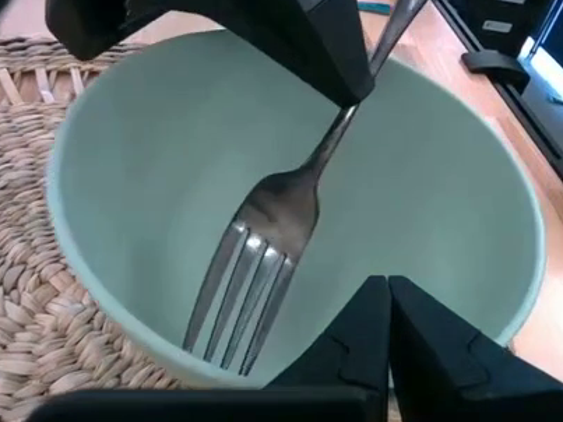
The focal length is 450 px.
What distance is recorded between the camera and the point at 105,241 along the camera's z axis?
0.14m

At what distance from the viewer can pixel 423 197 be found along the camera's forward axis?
7.43 inches

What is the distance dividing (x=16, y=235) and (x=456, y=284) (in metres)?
0.18

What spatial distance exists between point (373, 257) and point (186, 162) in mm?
87

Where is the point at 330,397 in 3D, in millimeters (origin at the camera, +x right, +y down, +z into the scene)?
(4, 14, 35)

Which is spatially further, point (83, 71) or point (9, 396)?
point (83, 71)

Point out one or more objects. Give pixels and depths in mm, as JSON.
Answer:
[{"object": "metal fork", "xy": [264, 245], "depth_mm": 142}]

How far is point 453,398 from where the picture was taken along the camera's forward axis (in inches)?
2.22

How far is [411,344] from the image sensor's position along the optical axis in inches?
3.01

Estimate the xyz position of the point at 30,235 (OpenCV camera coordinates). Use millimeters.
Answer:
(-104, 10, 205)

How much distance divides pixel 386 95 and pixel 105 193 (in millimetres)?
121

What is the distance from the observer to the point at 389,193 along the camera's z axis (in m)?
0.20

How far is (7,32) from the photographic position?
12.41 inches

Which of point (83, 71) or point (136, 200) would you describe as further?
point (83, 71)

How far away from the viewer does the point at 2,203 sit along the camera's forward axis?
0.706ft

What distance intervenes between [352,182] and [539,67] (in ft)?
8.87

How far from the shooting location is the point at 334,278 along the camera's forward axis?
0.659ft

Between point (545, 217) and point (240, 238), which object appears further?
point (545, 217)
